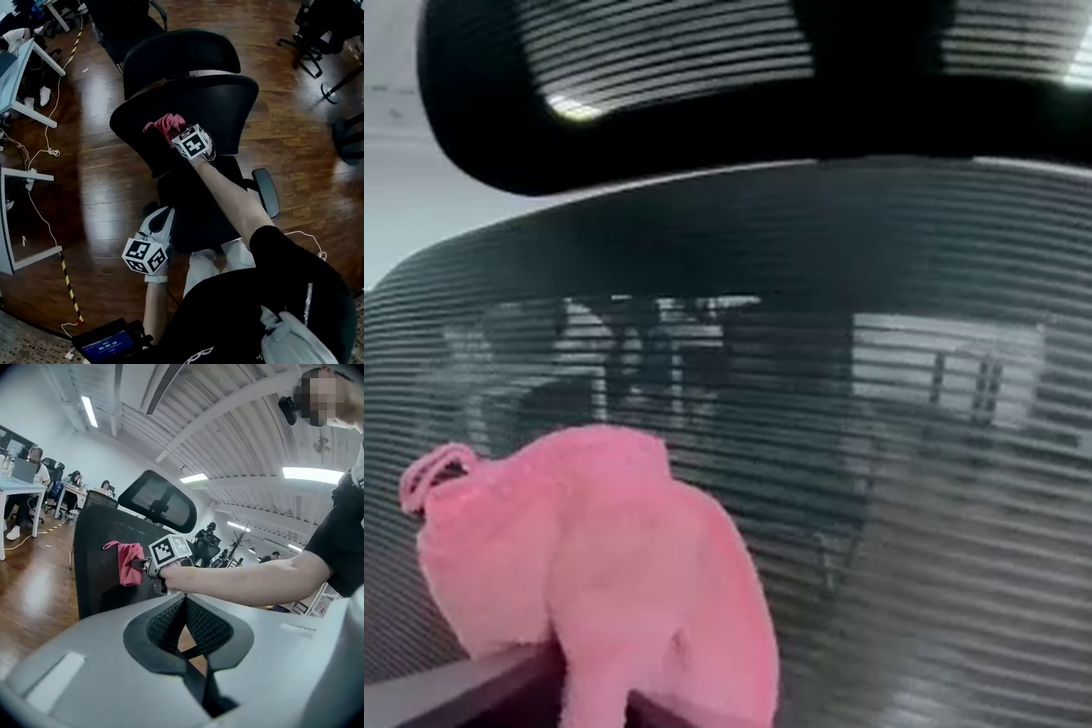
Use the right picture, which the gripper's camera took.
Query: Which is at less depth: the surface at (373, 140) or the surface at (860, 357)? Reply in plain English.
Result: Closer: the surface at (860, 357)
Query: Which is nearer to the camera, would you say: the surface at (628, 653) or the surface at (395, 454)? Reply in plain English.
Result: The surface at (628, 653) is closer.
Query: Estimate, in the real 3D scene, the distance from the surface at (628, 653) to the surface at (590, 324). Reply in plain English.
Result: The distance is about 0.103 meters.
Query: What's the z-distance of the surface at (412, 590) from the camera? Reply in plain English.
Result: About 0.104 meters from the camera.
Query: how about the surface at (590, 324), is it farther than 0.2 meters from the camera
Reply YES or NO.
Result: NO
